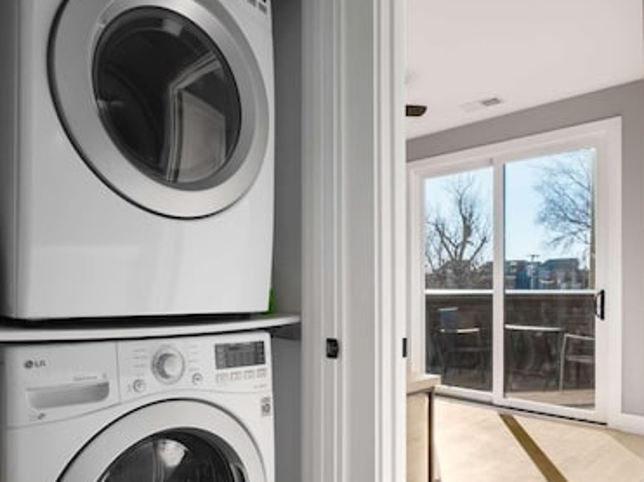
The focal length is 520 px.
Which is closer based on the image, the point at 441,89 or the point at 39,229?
the point at 39,229

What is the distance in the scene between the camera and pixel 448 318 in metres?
5.24

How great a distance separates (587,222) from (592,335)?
89 cm

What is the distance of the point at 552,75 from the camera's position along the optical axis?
3.99 metres

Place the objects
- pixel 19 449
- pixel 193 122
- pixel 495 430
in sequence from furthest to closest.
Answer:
pixel 495 430 → pixel 193 122 → pixel 19 449

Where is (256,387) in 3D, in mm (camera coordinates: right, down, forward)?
(-156, 345, 1178)

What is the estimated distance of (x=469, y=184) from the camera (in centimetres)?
517

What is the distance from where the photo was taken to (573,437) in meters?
3.68

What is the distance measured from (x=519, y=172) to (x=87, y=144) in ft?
14.4

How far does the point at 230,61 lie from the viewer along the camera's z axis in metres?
1.26

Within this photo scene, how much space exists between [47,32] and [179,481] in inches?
37.4

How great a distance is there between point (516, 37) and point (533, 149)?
1529 millimetres

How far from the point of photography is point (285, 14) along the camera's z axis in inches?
63.8

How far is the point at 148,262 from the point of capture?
104 centimetres

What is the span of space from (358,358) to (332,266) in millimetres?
243

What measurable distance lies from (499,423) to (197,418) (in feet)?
11.7

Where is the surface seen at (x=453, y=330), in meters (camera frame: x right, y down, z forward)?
(1.28, 0.90, 5.18)

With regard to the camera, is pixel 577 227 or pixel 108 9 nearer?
pixel 108 9

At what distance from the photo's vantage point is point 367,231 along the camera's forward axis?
1.31 metres

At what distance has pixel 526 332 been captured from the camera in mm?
4638

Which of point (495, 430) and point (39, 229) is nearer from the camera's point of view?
point (39, 229)

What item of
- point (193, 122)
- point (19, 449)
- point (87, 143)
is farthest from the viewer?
point (193, 122)

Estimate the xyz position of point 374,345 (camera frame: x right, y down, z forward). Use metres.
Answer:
(0.12, 0.26, 1.27)
